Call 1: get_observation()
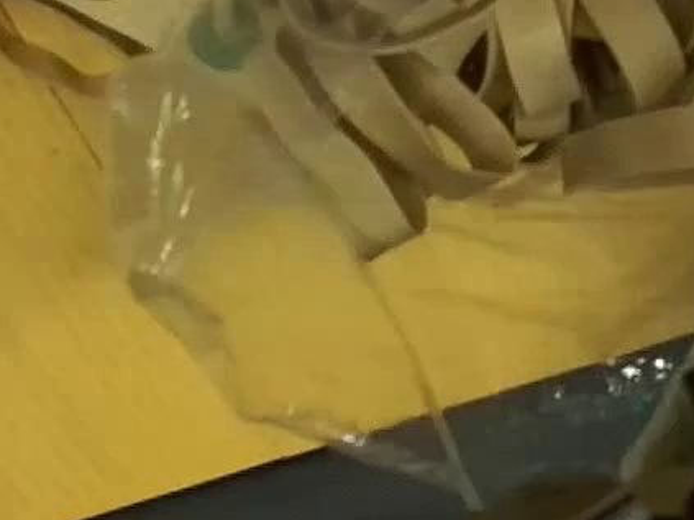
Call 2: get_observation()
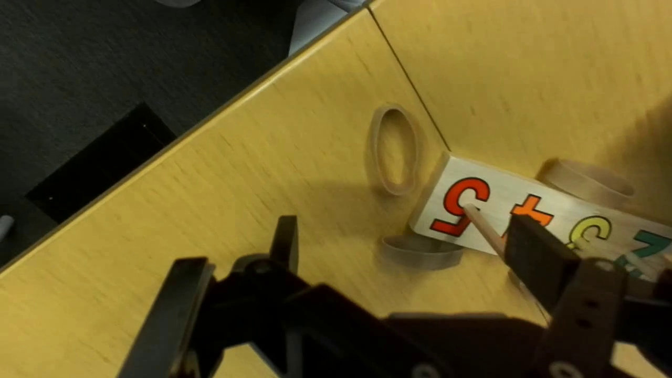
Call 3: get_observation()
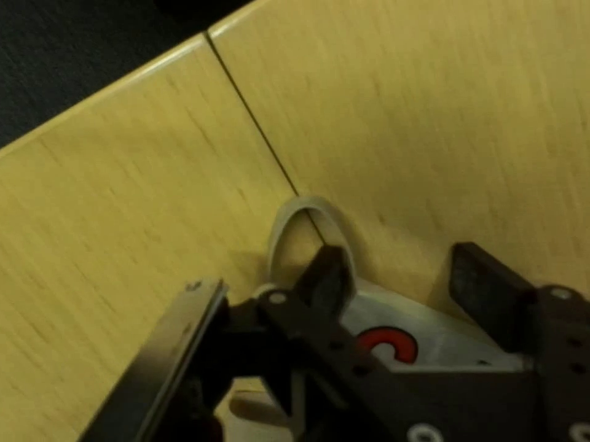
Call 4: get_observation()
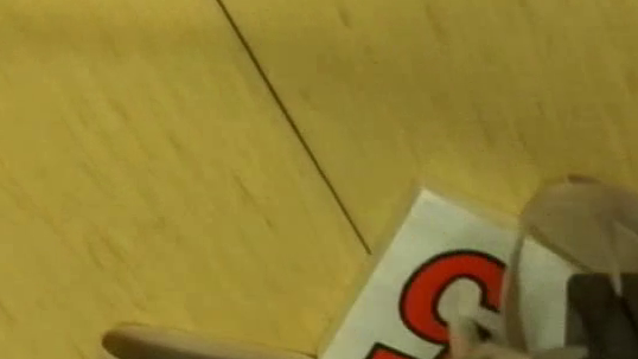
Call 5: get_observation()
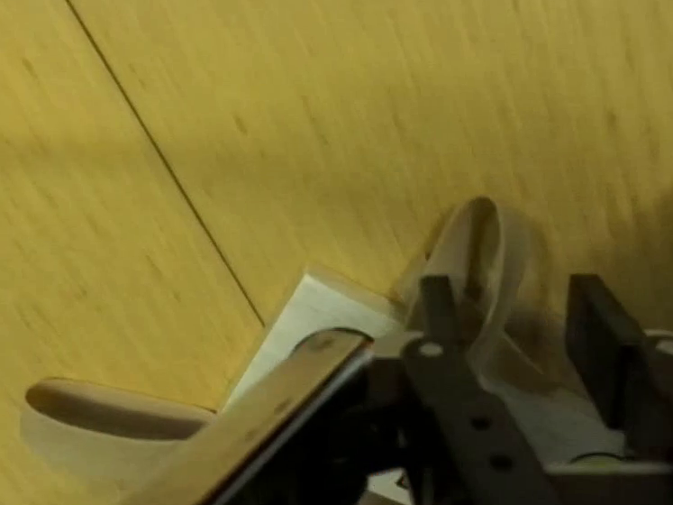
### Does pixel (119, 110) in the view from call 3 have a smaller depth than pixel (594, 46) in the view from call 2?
Yes.

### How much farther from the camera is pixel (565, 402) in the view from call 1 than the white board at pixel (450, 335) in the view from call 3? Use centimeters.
37 cm.

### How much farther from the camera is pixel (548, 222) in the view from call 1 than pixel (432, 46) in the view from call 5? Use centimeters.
31 cm.

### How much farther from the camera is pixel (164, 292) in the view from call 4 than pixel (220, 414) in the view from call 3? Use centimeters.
13 cm.

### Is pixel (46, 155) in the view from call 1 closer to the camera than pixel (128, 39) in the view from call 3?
Yes.

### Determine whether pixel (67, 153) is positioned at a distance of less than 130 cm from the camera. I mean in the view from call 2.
Yes.

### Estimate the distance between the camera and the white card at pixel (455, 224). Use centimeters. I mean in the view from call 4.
20 cm.

